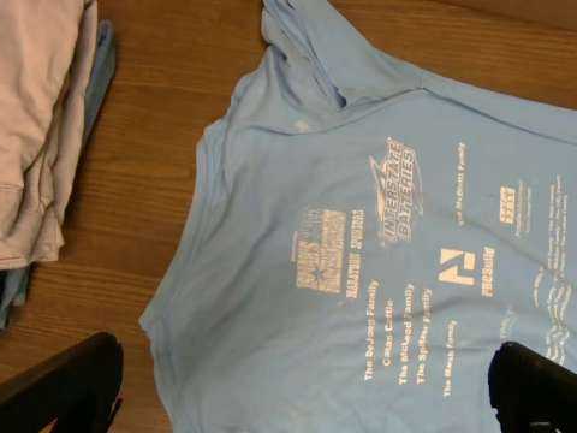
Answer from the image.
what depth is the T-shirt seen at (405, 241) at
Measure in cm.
44.2 centimetres.
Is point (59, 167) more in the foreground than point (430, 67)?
Yes.
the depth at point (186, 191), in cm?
43.7 centimetres.
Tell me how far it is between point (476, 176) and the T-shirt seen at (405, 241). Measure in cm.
11.8 centimetres.
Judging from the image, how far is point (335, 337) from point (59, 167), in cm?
32.8 centimetres.
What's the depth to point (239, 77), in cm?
44.9 centimetres.
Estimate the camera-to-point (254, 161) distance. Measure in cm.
44.2 centimetres.
